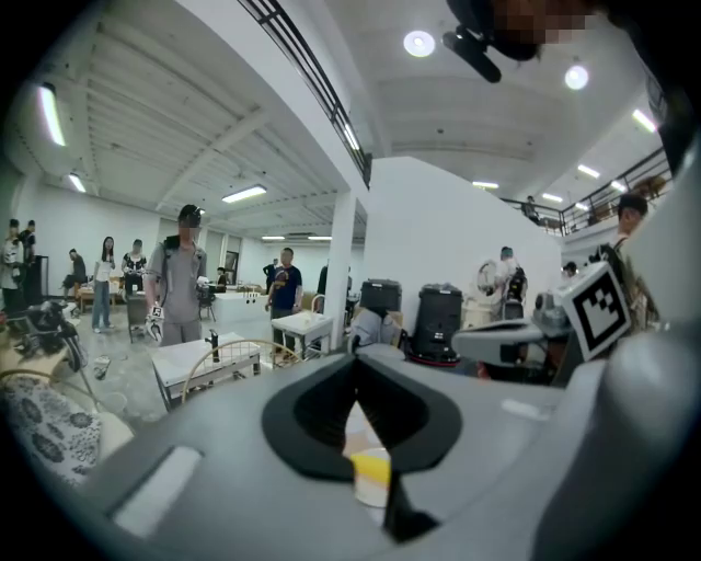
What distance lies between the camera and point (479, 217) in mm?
2468

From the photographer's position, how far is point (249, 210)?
366.3 centimetres

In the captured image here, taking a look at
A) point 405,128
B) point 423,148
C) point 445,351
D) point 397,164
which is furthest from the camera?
point 423,148

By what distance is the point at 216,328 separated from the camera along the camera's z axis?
9.407ft

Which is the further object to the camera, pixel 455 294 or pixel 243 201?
pixel 243 201

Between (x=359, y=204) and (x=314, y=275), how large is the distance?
324.0 cm

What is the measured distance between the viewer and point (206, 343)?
85.1cm

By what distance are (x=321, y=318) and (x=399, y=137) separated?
20.802 feet

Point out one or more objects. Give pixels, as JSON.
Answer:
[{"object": "corn cob", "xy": [370, 470]}, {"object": "plate", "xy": [377, 496]}]

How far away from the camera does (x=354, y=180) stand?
2345 millimetres

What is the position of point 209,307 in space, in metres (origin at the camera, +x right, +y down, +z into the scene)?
(-3.383, 0.827, 3.191)

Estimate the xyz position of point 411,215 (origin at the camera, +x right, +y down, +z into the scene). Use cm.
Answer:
(112.2, -107.6, 287.3)

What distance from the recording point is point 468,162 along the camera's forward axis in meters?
4.940

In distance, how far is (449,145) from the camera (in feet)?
14.569

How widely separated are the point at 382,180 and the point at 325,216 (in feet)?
5.622

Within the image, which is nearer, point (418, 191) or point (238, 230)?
point (418, 191)

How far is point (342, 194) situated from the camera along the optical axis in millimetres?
2346

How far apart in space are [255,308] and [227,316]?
85.4 cm
